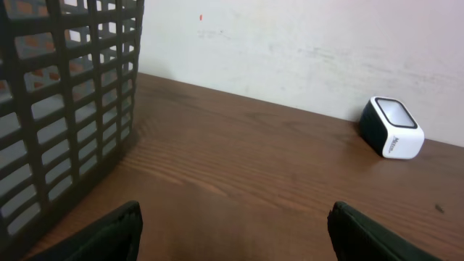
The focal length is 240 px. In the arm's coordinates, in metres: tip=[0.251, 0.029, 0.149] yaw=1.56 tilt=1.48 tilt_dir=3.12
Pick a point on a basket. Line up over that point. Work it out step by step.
Basket: pixel (65, 94)
Spot straight below the gripper: below the image
Gap right in the image ≈ -0.138 m
Gap up in the image ≈ 0.118 m
Image right, in the arm's axes = (cos(yaw), sin(yaw)) = (cos(1.56), sin(1.56)) = (0.011, 1.000)
Image up, in the arm's axes = (-sin(yaw), cos(yaw)) = (-1.000, 0.011)
Move = gap right × image right + gap up × image up = -0.138 × (0.011, 1.000) + 0.118 × (-1.000, 0.011) = (-0.120, -0.137) m
Target = tip + move = (0.251, 0.029) + (-0.120, -0.137) = (0.131, -0.108) m
Distance to move = √((-0.120)² + (-0.137)²) = 0.182 m
Lined up already (within 0.02 m)? 0.182 ≥ 0.02, so no
